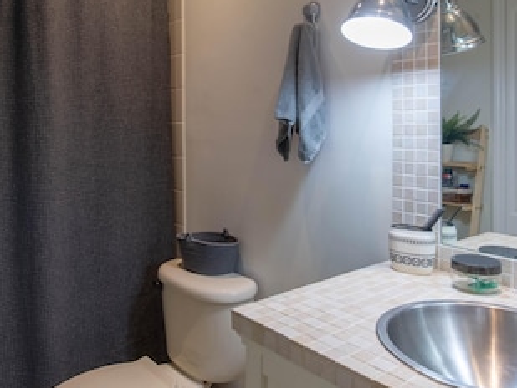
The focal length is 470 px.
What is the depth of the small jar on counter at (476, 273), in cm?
98.1
